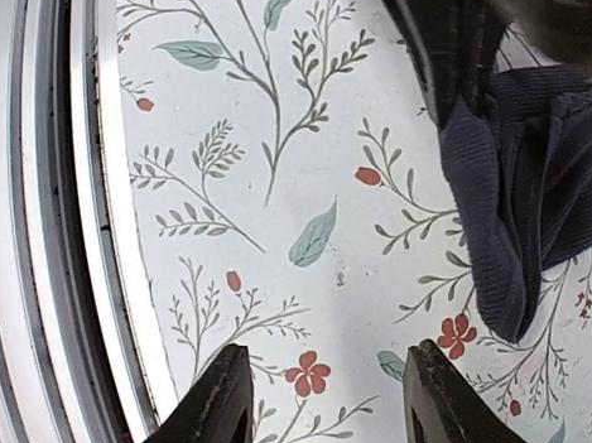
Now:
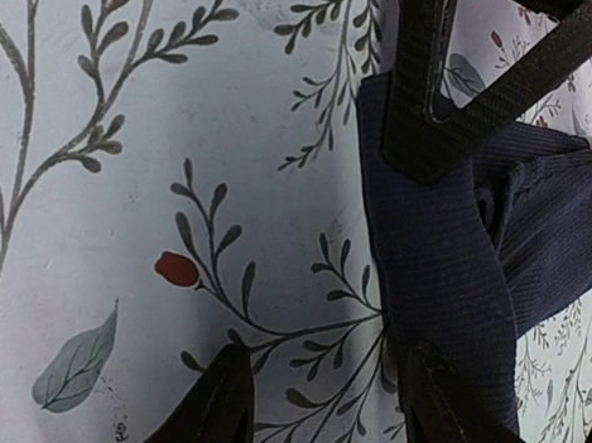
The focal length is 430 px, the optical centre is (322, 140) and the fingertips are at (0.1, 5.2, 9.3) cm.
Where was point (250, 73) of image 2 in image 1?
[389, 68]
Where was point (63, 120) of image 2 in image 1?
[296, 110]
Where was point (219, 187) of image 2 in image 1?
[384, 129]
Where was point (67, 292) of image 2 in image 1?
[308, 194]
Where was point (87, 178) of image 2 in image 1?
[313, 135]
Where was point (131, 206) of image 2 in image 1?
[338, 145]
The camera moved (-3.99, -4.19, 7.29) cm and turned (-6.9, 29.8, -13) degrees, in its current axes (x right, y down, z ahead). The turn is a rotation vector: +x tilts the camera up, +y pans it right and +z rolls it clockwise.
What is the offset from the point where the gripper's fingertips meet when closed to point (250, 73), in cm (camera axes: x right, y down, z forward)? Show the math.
In image 1: (389, 68)
Lens distortion: small
Corrected for the turn = (389, 68) rotated by (6.9, -29.8, 13) degrees = (181, -1)
Shift in y = -1 - 73 = -74 px
Pixels from centre = -1 - 140 = -141 px
Depth = (focal length × move down - pixels from centre × move ahead) / shift = (430 × (-4.19) - (-141) × 7.29) / (-74) = (-1801.7 - (-1027.89)) / (-74) = -773.81 / (-74) = 10.5 cm
Right of the camera = (x - centre x) × depth / focal length = (250 - 322) × 10.5 / 430 = -1.8 cm
Down from the camera = (y - centre y) × depth / focal length = (73 - 140) × 10.5 / 430 = -1.6 cm
From the fingertips = (right, down, depth) - fingertips = (-1.8, -1.6, 10.5) - (0.1, 5.2, 9.3) = (-1.9, -6.8, 1.2) cm
Between the fingers? no
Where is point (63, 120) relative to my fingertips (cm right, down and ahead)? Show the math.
In image 1: (296, 110)
Lens distortion: noticeable, but triangulation still works here
Corrected for the turn = (296, 110) rotated by (6.9, -29.8, 13) degrees = (56, 10)
Shift in y = 10 - 120 = -110 px
Pixels from centre = 10 - 140 = -130 px
Depth = (focal length × move down - pixels from centre × move ahead) / shift = (430 × (-4.19) - (-130) × 7.29) / (-110) = (-1801.7 - (-947.7)) / (-110) = -854 / (-110) = 7.8 cm
Right of the camera ≈ -5.3 cm
Down from the camera ≈ -0.4 cm
From the fingertips = (right, down, depth) - fingertips = (-5.3, -0.4, 7.8) - (0.1, 5.2, 9.3) = (-5.4, -5.6, -1.5) cm
Between the fingers? no
